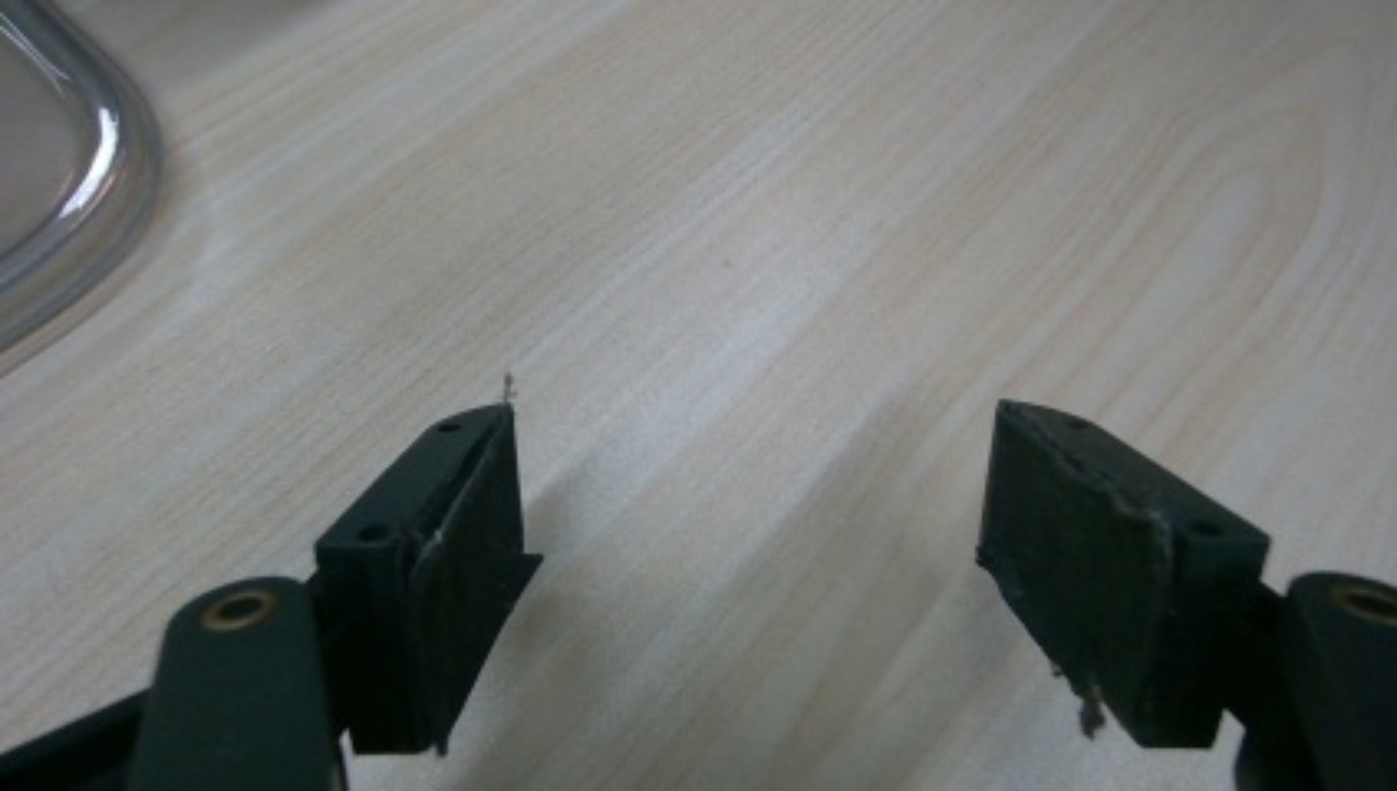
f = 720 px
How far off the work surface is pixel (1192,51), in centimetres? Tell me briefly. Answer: Measured up from the work surface, pixel (1192,51) is at 0.0 cm.
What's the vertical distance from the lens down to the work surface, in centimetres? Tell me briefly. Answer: The lens's height over the work surface is 11.5 cm.
